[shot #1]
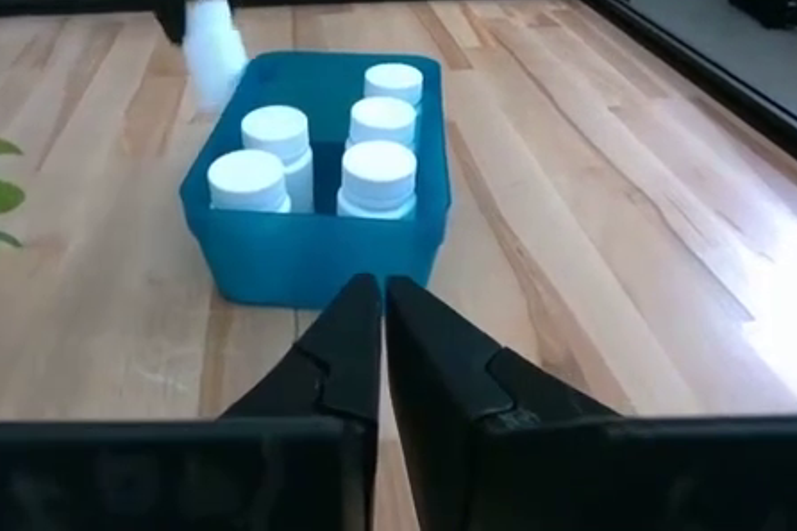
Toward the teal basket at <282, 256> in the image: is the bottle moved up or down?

down

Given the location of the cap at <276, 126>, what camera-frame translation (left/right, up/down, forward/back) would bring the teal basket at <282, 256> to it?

left by 0.008 metres, then up by 0.066 metres, then forward by 0.041 metres

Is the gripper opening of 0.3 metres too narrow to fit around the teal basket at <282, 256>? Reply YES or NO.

NO

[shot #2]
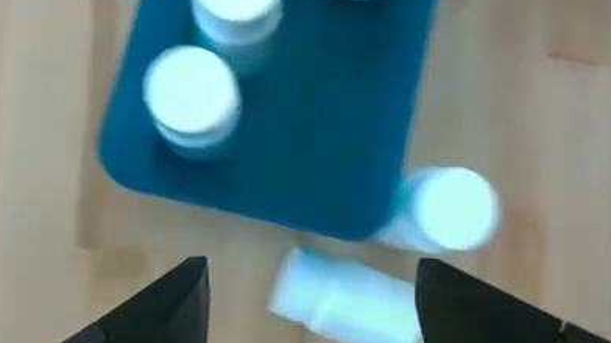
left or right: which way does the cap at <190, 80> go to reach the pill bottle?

right

